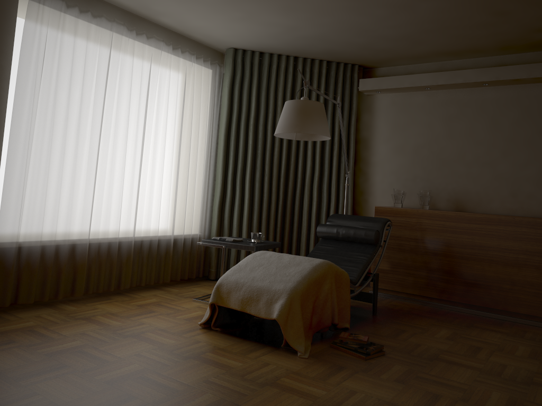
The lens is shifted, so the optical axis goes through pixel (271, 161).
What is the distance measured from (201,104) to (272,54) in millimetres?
973

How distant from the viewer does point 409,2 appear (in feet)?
11.7

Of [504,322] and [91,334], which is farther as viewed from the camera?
[504,322]

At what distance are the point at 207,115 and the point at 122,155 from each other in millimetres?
1126

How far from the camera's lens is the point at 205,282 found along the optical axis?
479 centimetres

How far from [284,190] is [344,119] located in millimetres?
1040

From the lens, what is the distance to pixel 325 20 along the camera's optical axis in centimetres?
405

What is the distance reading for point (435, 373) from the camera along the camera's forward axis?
8.63ft

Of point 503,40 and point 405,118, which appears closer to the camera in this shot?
point 503,40

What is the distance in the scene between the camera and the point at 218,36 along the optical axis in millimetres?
4648

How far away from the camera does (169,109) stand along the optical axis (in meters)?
4.47

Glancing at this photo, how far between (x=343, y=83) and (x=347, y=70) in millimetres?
154

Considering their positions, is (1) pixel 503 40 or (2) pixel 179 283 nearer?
(1) pixel 503 40

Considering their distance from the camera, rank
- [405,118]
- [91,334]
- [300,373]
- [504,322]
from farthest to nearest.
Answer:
[405,118]
[504,322]
[91,334]
[300,373]

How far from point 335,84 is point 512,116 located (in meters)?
1.82

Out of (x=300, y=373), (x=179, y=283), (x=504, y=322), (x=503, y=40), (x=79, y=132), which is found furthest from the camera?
(x=179, y=283)

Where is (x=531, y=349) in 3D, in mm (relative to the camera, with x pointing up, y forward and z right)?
(-1299, 3215, 1789)

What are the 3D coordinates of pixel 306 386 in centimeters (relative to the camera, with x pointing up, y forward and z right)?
(-112, 232, 18)

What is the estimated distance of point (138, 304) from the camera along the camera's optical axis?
3.69 m

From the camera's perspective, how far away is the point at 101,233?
3875 millimetres

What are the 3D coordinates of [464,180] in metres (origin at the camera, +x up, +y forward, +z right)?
(-0.19, 4.72, 1.96)

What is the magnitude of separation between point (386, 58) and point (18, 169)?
3.65 meters

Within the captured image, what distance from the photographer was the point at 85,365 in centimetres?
241
